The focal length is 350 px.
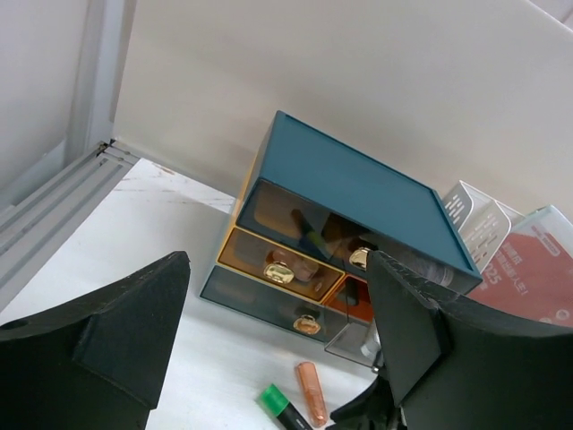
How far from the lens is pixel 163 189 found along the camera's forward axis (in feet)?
2.186

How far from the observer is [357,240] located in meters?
0.441

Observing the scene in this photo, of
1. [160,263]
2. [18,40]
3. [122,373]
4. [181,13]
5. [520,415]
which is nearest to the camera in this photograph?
[520,415]

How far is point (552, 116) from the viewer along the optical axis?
2.107 ft

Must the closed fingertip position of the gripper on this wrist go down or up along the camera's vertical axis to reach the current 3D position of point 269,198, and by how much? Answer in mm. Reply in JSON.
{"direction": "up", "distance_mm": 41}

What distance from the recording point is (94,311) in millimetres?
83

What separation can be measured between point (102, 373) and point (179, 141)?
2.301ft

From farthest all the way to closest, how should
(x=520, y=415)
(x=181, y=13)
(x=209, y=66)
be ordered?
(x=209, y=66)
(x=181, y=13)
(x=520, y=415)

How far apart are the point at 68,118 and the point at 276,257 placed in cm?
55.9

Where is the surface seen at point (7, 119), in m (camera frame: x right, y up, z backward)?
(-0.412, 0.147, -0.508)

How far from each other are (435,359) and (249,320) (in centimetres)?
47.7

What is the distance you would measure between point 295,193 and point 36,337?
352 mm

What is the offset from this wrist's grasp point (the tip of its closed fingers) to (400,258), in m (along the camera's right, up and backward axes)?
(0.151, -0.034, -0.306)

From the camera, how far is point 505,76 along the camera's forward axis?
609 millimetres

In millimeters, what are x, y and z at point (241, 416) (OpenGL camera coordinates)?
(-58, -237, -421)

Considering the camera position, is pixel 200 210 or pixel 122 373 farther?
pixel 200 210

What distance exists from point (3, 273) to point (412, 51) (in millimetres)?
685

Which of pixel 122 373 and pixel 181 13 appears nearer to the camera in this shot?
pixel 122 373

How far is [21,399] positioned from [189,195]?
65.0cm

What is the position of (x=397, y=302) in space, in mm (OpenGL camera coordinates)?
(33, -25, -105)

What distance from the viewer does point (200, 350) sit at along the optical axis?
1.509 feet

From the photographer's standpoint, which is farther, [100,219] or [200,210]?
[200,210]

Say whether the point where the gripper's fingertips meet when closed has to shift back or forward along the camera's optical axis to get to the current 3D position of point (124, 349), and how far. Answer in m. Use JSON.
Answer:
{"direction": "back", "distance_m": 0.057}

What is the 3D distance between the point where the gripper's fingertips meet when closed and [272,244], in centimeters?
30.3

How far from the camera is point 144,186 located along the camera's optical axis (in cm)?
64.6

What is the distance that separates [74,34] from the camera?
58.7 cm

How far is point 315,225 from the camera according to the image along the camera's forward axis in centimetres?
43.2
